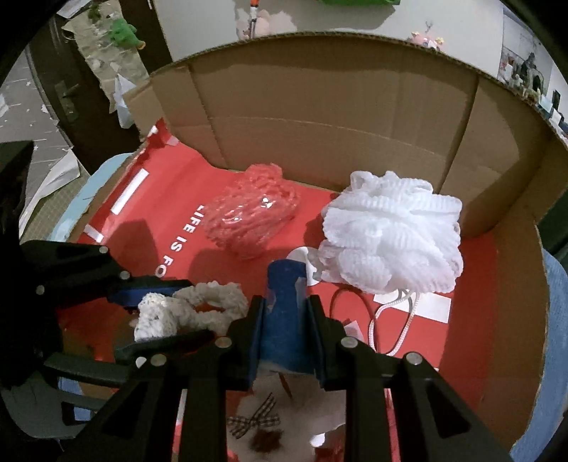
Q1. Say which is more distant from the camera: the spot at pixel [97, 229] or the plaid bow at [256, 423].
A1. the spot at pixel [97, 229]

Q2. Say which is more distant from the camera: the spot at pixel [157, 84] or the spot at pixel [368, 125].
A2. the spot at pixel [157, 84]

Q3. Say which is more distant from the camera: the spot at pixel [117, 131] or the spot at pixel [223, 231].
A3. the spot at pixel [117, 131]

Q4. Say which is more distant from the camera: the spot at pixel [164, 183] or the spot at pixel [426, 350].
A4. the spot at pixel [164, 183]

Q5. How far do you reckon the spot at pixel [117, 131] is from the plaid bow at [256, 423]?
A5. 53.4 in

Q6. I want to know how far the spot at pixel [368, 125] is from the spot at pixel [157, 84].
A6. 8.2 in

